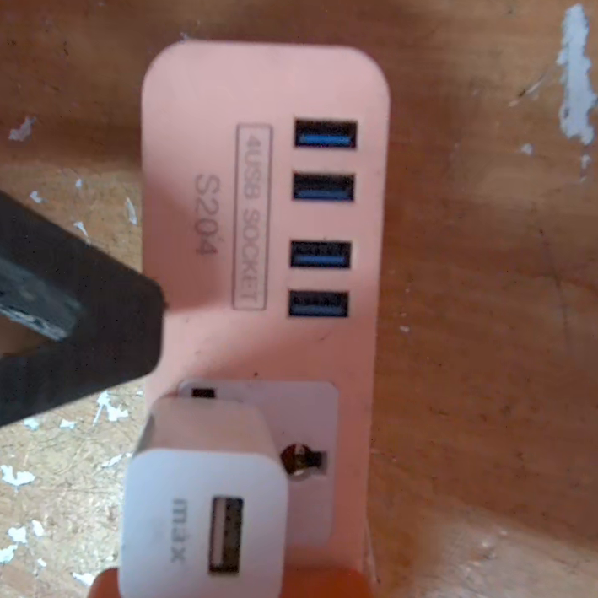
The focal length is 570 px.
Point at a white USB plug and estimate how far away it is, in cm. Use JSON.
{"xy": [200, 523], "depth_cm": 8.8}
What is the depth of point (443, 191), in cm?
13.9
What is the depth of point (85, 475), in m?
0.186
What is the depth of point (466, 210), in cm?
13.8
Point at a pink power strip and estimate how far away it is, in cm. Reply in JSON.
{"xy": [186, 128], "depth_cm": 11.0}
